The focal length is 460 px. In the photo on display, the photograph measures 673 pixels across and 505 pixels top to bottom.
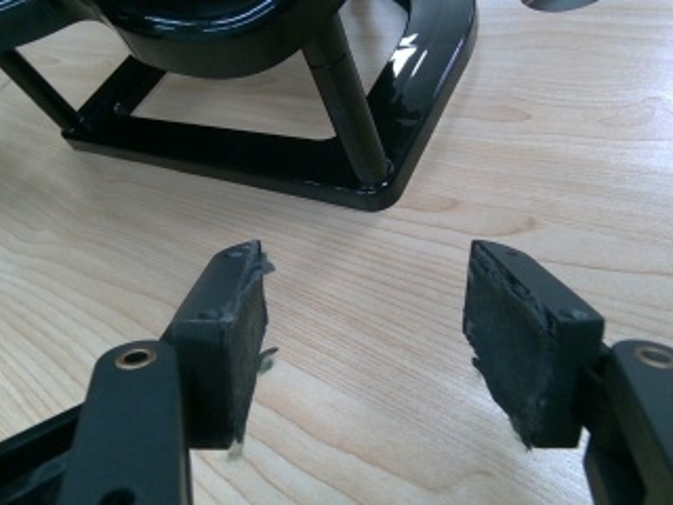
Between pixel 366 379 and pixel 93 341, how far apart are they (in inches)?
5.62

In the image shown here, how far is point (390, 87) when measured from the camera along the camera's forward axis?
0.239m

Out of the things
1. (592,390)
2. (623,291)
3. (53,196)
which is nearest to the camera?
(592,390)

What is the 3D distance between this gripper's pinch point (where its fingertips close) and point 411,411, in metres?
0.070

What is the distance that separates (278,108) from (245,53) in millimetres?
139

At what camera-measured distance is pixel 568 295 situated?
0.261 feet

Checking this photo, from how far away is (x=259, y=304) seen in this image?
0.091 metres

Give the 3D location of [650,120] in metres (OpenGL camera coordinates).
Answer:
(0.132, 0.055, -0.193)

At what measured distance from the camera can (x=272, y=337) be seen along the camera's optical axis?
193 millimetres

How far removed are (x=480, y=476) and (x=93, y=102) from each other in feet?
1.146

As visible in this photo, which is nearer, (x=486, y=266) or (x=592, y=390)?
(x=592, y=390)

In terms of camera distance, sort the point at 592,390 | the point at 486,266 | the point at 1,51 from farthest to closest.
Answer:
the point at 1,51
the point at 486,266
the point at 592,390

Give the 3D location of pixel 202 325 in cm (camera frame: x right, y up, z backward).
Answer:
(-2.0, -1.1, -6.9)

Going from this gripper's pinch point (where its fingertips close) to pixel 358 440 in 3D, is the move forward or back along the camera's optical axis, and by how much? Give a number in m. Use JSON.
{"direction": "forward", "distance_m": 0.048}

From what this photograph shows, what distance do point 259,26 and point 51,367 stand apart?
0.194m

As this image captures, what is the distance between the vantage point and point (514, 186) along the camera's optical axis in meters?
0.197

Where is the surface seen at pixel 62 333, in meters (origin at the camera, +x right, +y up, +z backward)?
(-0.143, -0.042, -0.234)

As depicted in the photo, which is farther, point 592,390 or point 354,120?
point 354,120

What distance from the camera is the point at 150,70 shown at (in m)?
0.343

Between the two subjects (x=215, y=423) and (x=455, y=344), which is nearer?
(x=215, y=423)

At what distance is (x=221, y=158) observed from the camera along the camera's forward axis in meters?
0.254

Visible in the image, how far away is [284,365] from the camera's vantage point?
0.606 feet

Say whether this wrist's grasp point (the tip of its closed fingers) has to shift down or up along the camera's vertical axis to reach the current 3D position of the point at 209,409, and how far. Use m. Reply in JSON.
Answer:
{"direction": "down", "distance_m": 0.017}

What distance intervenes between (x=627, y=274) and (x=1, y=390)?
11.31 inches

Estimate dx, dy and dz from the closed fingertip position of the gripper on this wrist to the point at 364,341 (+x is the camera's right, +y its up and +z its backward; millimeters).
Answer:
(4, -27, -67)

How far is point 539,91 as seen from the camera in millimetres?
222

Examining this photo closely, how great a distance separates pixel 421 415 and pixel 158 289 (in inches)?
5.68
